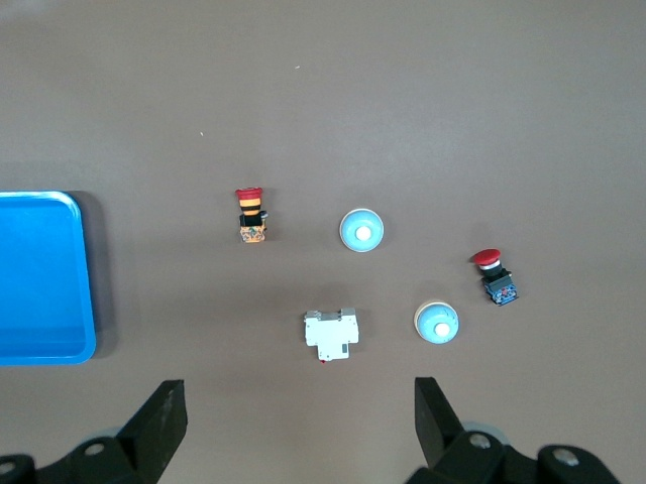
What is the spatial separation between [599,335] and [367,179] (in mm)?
433

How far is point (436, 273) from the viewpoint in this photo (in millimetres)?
591

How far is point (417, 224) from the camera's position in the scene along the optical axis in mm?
580

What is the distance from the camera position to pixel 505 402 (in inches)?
24.47

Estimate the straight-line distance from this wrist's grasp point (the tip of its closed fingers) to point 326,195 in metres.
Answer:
0.433

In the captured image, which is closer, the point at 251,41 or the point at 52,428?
the point at 251,41

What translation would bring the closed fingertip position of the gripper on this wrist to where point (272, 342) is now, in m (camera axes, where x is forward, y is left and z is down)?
(0.449, 0.072, 0.095)

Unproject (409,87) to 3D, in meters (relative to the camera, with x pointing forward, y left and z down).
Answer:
(0.549, -0.119, -0.221)

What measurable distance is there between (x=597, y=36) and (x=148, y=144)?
0.647 m

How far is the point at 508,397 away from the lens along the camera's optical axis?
62.0 centimetres

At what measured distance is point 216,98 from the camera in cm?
55.7

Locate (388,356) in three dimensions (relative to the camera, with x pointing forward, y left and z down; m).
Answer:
(0.613, -0.099, 0.177)

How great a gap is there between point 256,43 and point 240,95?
74 millimetres

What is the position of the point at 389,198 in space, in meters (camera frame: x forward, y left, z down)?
(0.575, -0.094, -0.067)

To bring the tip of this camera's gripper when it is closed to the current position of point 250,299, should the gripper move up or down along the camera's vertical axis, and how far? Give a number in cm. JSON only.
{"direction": "down", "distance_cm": 2.7}

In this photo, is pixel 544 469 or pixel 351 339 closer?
pixel 544 469

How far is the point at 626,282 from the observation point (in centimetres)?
58.5

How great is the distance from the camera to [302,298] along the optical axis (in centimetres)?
60.2

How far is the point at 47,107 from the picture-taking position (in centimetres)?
56.3

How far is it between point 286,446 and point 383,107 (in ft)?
1.824

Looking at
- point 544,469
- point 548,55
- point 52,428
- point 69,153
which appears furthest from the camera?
point 52,428

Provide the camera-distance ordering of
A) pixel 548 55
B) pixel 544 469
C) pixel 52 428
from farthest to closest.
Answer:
pixel 52 428
pixel 548 55
pixel 544 469

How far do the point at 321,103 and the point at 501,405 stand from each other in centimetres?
54.8

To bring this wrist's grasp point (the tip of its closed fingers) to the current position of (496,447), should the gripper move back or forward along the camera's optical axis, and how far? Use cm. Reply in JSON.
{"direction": "back", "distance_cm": 6.2}

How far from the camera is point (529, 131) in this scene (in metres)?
0.554

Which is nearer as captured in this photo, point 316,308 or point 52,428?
point 316,308

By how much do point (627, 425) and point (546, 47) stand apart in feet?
1.959
